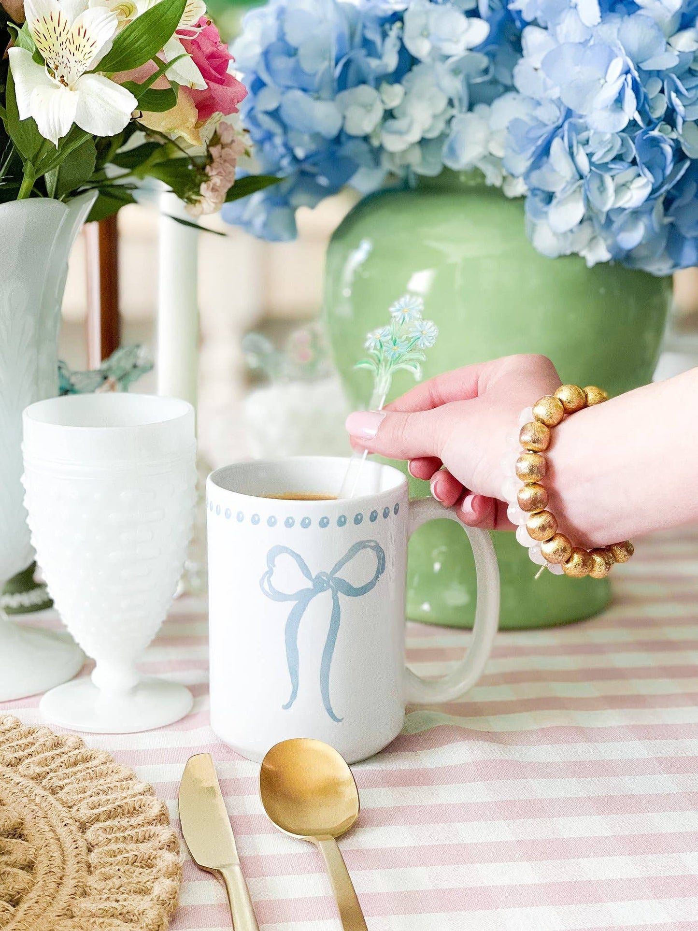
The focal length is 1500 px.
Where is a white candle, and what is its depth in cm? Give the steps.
Location: (177, 303)
Edges: (171, 193), (182, 399)
Apparent size = √((182 − 171)² + (399 − 193)²) = 206 px
Real size ≈ 11.2 cm
Depth = focal length × real size / apparent size = 1500 × 11.2 / 206 = 81.6 cm
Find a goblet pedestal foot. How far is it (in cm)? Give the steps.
Location: (115, 707)
Edges: (39, 708), (192, 703)
Apparent size = √((192 − 39)² + (708 − 703)²) = 153 px
Real size ≈ 7.0 cm
Depth = focal length × real size / apparent size = 1500 × 7.0 / 153 = 68.6 cm
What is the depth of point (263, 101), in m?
0.774
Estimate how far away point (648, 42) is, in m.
0.694
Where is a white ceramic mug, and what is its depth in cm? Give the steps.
Location: (321, 607)
Edges: (302, 459), (349, 761)
Apparent size = √((349 − 302)² + (761 − 459)²) = 306 px
Real size ≈ 12.9 cm
Depth = focal length × real size / apparent size = 1500 × 12.9 / 306 = 63.2 cm
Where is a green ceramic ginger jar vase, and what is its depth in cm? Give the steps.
Location: (477, 329)
Edges: (455, 176), (533, 623)
Apparent size = √((533 − 455)² + (623 − 176)²) = 454 px
Real size ≈ 23.4 cm
Depth = focal length × real size / apparent size = 1500 × 23.4 / 454 = 77.3 cm
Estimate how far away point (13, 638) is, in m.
0.724
